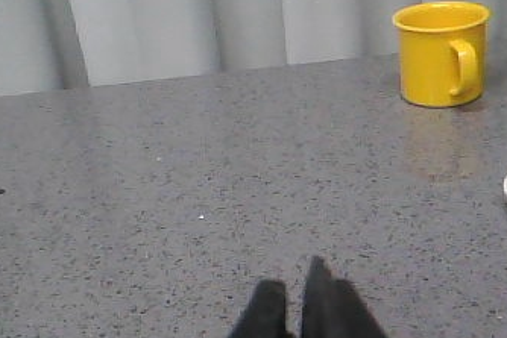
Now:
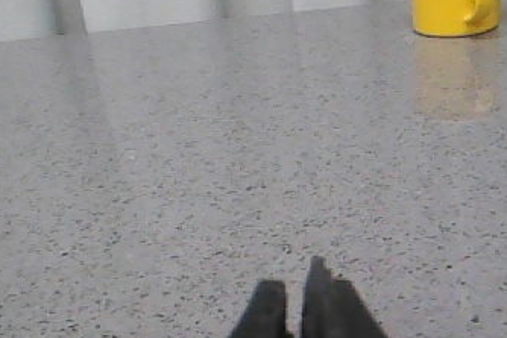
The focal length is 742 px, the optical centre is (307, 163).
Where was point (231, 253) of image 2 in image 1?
out of view
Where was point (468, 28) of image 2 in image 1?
[453, 100]
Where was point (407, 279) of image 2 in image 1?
out of view
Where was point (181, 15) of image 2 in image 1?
[180, 69]
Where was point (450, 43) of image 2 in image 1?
[436, 114]
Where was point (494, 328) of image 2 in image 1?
out of view
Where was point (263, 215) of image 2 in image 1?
hidden
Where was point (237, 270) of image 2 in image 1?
out of view
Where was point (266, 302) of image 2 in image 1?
on the gripper
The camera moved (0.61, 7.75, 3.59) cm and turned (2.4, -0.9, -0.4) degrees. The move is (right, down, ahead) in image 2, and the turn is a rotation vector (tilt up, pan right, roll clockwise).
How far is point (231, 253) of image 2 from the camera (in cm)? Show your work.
Match in image 1: out of view, so can't triangulate
Depth by eye ≈ 30.8 cm
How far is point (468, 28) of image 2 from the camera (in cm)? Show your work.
Match in image 1: (453, 100)
Lens distortion: small
Without the rotation = (453, 100) rotated by (-2.4, 0.9, 0.4) degrees = (465, 132)
Shift in y = 132 - 28 = 104 px
Pixels from centre = 132 - 163 = -31 px
Depth = (focal length × move down - pixels from centre × move ahead) / shift = (742 × 7.75 - (-31) × 3.59) / 104 = (5750.5 - (-111.29)) / 104 = 5861.79 / 104 = 56.4 cm
